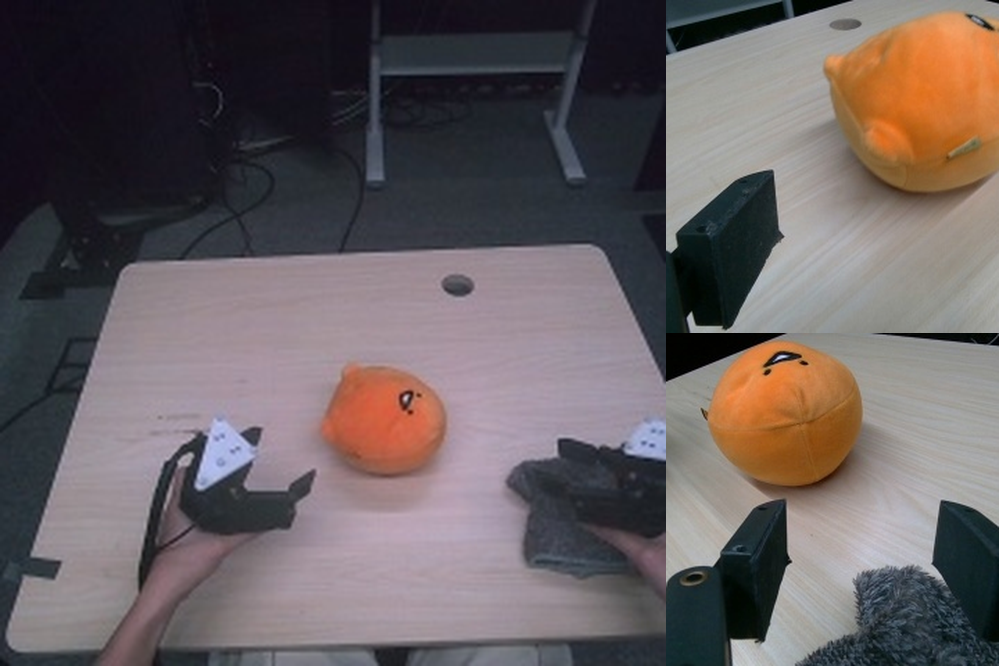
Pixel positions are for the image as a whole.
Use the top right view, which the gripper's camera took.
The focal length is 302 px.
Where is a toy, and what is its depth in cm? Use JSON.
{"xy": [937, 97], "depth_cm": 16.0}
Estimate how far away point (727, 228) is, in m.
0.07
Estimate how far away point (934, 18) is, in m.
0.17
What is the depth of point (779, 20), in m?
2.00
